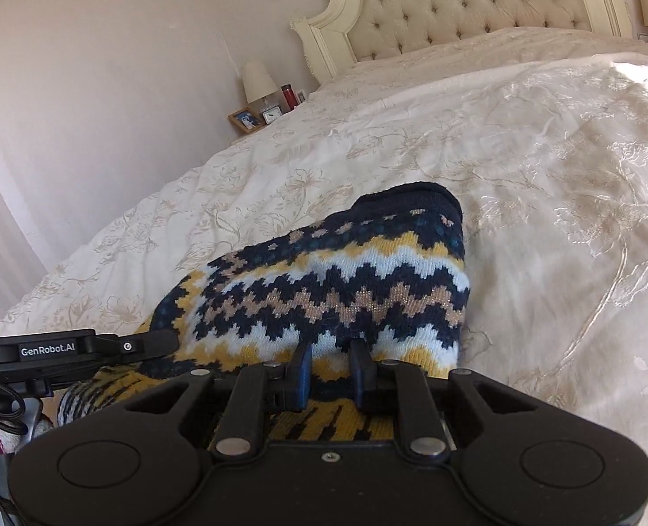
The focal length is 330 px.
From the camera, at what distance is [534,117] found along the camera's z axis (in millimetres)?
335

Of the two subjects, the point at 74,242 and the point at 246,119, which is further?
the point at 246,119

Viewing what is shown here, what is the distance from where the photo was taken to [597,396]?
0.289 ft

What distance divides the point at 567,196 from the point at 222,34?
2.355m

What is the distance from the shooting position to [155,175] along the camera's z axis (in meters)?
1.486

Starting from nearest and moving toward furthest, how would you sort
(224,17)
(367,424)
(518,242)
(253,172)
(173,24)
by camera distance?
1. (367,424)
2. (518,242)
3. (253,172)
4. (173,24)
5. (224,17)

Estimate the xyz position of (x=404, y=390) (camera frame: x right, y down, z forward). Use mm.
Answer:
(21, 32, 78)

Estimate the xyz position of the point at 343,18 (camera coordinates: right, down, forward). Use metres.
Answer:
(0.096, -1.332, 1.444)

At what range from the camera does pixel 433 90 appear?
65.1cm

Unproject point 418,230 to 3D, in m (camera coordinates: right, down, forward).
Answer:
(0.047, -0.016, 0.160)

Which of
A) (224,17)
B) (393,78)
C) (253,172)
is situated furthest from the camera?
(224,17)

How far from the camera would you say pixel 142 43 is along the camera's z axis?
134.6 cm

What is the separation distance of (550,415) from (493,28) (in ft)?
5.929

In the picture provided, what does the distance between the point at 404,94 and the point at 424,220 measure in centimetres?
63.1

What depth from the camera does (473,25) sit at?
3.945 feet

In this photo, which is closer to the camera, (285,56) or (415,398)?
(415,398)

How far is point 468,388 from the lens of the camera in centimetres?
7.7

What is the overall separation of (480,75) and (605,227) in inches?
25.83

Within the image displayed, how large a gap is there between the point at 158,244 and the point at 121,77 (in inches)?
58.86

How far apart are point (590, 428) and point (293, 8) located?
2.153 metres

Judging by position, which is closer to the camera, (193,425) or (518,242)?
(193,425)

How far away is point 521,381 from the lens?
0.376 ft

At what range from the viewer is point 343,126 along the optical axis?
56.8cm
